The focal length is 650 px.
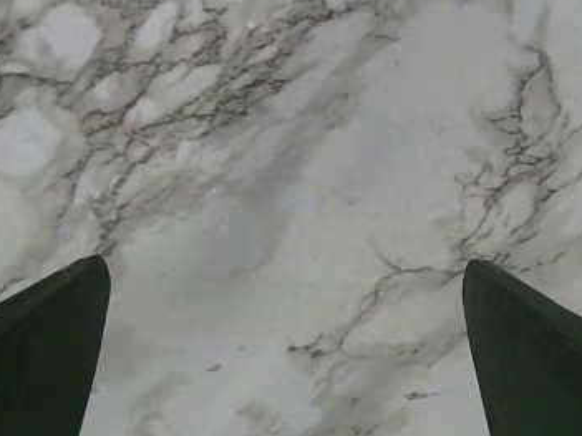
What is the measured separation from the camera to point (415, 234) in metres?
0.248

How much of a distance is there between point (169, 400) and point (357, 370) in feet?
0.260

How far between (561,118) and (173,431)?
7.91 inches

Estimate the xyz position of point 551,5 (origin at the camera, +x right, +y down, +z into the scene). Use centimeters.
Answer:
(9.1, -7.4, 21.9)

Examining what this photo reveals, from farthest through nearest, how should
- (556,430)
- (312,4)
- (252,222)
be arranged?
(252,222) > (312,4) > (556,430)

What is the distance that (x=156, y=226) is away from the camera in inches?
9.93

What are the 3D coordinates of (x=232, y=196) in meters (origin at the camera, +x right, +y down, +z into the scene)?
(-0.022, -0.008, 0.247)

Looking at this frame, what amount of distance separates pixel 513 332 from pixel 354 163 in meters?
0.134

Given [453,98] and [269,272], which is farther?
[269,272]

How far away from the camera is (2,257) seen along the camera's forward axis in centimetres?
26.0

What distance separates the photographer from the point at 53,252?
0.258 meters

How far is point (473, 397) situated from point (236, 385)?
98 mm

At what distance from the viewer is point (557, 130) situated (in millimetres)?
232

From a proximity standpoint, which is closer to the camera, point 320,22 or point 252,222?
point 320,22

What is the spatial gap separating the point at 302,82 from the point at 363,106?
24mm

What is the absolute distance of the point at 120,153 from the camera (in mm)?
245

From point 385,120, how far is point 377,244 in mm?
48

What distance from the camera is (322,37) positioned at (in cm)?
22.7

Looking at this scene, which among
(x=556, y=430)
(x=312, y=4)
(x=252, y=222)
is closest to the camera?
(x=556, y=430)

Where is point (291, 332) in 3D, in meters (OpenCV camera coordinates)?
(0.000, 0.046, 0.263)

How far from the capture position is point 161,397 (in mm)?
275

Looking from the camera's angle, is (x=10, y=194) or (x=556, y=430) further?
(x=10, y=194)

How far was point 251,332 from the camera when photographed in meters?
0.264
